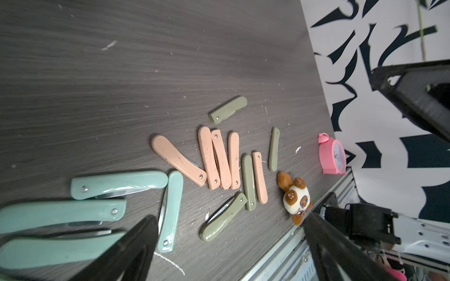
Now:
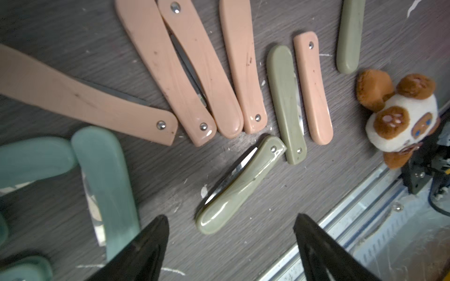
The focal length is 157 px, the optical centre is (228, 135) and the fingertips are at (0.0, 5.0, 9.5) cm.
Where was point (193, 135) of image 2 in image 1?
[211, 183]
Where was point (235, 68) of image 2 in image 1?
[231, 160]
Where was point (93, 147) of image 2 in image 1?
[175, 180]
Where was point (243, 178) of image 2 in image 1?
[226, 212]
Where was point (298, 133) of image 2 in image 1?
[252, 194]
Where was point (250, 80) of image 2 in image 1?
[235, 166]
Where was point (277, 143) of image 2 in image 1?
[243, 197]
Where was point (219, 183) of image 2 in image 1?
[215, 213]
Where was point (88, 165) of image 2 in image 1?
[171, 187]
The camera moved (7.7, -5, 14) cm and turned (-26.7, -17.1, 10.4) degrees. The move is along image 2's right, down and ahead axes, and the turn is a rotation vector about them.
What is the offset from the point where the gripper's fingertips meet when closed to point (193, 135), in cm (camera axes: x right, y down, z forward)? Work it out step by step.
In image 1: (211, 183)
Lens distortion: small
With the camera's turn undone = (211, 183) rotated by (26.7, 17.1, -10.4) degrees = (261, 106)
Shift in x = 261 - 193 = 68 px
Pixels from centre = 261 - 228 = 33 px
Depth = (focal length × move right - pixels from centre × move ahead) / shift = (157 × 7.7 - 33 × 14) / 68 = (1208.9 - 462) / 68 = 746.9 / 68 = 11.0 cm
Right of the camera = (x - centre x) × depth / focal length = (193 - 228) × 11.0 / 157 = -2.5 cm
Down from the camera = (y - centre y) × depth / focal length = (135 - 135) × 11.0 / 157 = 0.0 cm
Offset = (right, down, depth) - fingertips = (-2.5, 0.0, 11.0) - (0.0, 5.0, 9.5) = (-2.5, -5.0, 1.5) cm
If I closed now, would that point be between the fingertips? no
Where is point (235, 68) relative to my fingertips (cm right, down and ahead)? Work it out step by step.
In image 1: (231, 160)
Lens distortion: small
With the camera's turn undone = (231, 160) rotated by (26.7, 17.1, -10.4) degrees = (279, 78)
Shift in x = 279 - 235 = 44 px
Pixels from centre = 279 - 228 = 51 px
Depth = (focal length × move right - pixels from centre × move ahead) / shift = (157 × 7.7 - 51 × 14) / 44 = (1208.9 - 714) / 44 = 494.9 / 44 = 11.2 cm
Right of the camera ≈ 0.5 cm
Down from the camera ≈ -4.5 cm
Offset = (right, down, depth) - fingertips = (0.5, -4.5, 11.2) - (0.0, 5.0, 9.5) = (0.5, -9.5, 1.7) cm
If I closed now, would that point be between the fingertips? no
